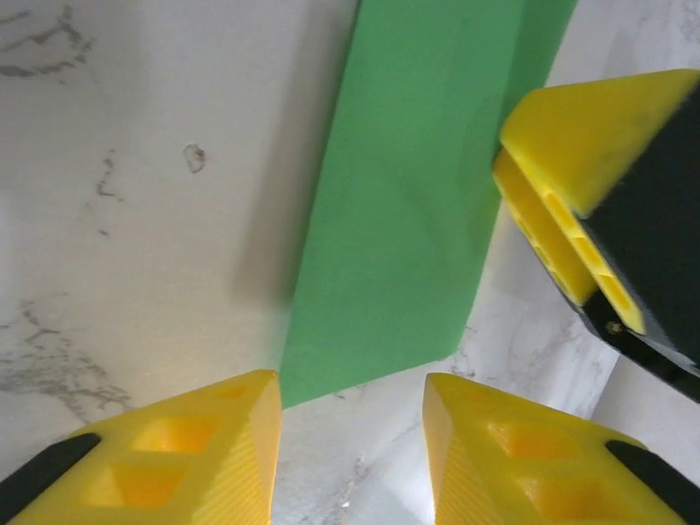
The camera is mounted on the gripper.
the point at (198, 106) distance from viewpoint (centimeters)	7.5
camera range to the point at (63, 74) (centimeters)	6.0
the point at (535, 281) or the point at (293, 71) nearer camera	point at (293, 71)
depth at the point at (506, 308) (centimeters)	21.3
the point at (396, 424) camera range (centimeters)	17.0
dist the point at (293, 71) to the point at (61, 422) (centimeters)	8.0
